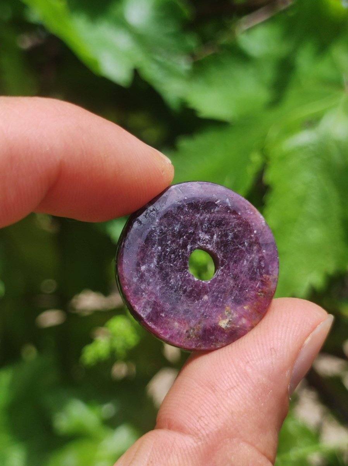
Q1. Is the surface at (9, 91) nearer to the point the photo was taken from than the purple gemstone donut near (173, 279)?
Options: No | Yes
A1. No

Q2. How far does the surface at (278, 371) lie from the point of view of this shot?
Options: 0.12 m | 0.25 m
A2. 0.12 m

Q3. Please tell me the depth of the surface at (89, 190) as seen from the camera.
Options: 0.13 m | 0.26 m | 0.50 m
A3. 0.13 m

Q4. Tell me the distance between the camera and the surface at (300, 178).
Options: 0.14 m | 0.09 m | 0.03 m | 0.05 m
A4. 0.14 m

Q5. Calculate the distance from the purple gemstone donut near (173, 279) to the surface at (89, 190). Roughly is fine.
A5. 0.03 m.

